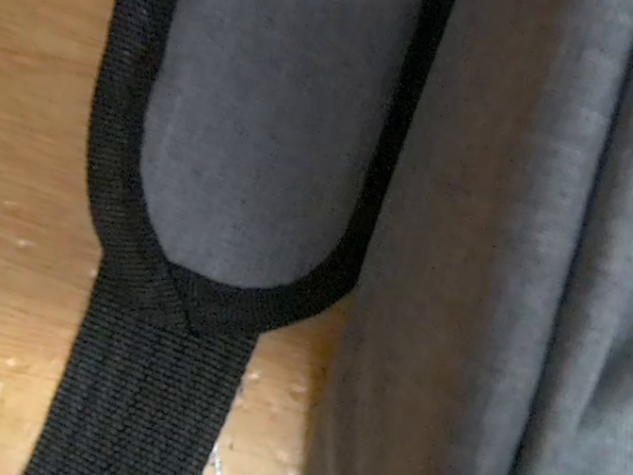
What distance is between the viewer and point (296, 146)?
0.125 metres

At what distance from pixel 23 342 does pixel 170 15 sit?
6.8cm

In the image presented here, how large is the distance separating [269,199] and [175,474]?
0.060m

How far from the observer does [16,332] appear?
13.4cm

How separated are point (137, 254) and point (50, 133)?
27 mm

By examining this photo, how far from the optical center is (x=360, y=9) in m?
0.121

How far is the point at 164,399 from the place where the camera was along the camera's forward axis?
5.33 inches

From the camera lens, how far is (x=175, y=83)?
124 mm

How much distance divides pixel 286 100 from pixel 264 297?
3.7 cm

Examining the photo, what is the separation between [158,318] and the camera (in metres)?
0.132

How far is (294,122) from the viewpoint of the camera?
0.409 feet

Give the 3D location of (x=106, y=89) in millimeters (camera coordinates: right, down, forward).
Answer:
(-39, -26, 127)

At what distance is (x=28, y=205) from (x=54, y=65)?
26 millimetres

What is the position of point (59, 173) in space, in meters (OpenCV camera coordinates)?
(-0.050, -0.011, 0.131)

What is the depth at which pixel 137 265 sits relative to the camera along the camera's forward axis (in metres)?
0.131

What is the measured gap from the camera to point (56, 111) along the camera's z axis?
0.129 metres

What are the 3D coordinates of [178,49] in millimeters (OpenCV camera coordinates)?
(-25, -33, 123)
